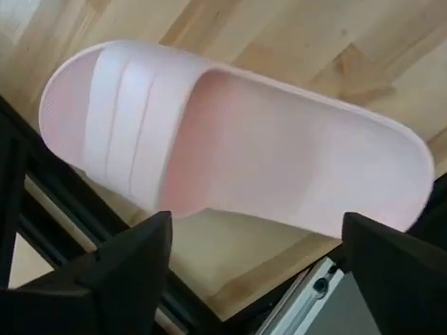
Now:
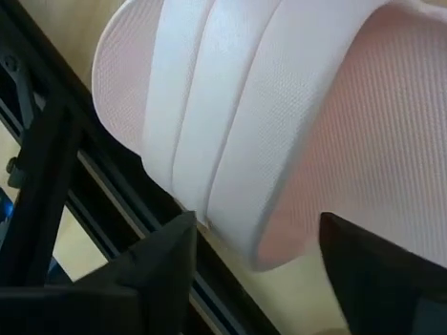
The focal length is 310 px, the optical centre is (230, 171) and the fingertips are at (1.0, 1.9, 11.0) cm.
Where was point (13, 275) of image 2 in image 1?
out of view
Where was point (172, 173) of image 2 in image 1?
[106, 169]
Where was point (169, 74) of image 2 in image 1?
[102, 108]
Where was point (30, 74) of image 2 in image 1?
out of view
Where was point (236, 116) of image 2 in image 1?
[142, 129]
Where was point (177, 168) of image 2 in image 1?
[109, 166]
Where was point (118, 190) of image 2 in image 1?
[62, 203]
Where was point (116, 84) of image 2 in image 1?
[59, 117]
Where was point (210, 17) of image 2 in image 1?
[124, 75]
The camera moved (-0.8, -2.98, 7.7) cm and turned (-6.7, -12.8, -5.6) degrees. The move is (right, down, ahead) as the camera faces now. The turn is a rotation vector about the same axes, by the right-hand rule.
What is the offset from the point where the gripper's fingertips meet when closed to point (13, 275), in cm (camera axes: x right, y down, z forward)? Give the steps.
Same point in image 1: out of view, so can't triangulate
Depth ≈ 13.0 cm
Right of the camera = (x − centre x) × depth ÷ focal length = (13 − 230) × 13.0 ÷ 310 = -9.1 cm
Down from the camera = (y − centre y) × depth ÷ focal length = (275 − 171) × 13.0 ÷ 310 = 4.4 cm
Offset = (right, down, depth) − fingertips = (-9.1, 4.4, 13.0) − (1.0, 1.9, 11.0) = (-10.1, 2.5, 2.0) cm
Between the fingers? no
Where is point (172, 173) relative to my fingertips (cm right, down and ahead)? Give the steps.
Same point in image 1: (106, 169)
Lens distortion: small
Corrected for the turn = (106, 169) rotated by (6.7, 12.8, 5.6) degrees = (183, 125)
Shift in y = 125 − 173 = -48 px
Pixels from centre = 125 − 171 = -46 px
Depth = (focal length × move down − pixels from centre × move ahead) ÷ shift = (310 × (-2.98) − (-46) × 7.7) ÷ (-48) = (-923.8 − (-354.2)) ÷ (-48) = -569.6 ÷ (-48) = 11.9 cm
Right of the camera = (x − centre x) × depth ÷ focal length = (172 − 230) × 11.9 ÷ 310 = -2.2 cm
Down from the camera = (y − centre y) × depth ÷ focal length = (173 − 171) × 11.9 ÷ 310 = 0.1 cm
Offset = (right, down, depth) − fingertips = (-2.2, 0.1, 11.9) − (1.0, 1.9, 11.0) = (-3.2, -1.8, 0.9) cm
Between the fingers? maybe
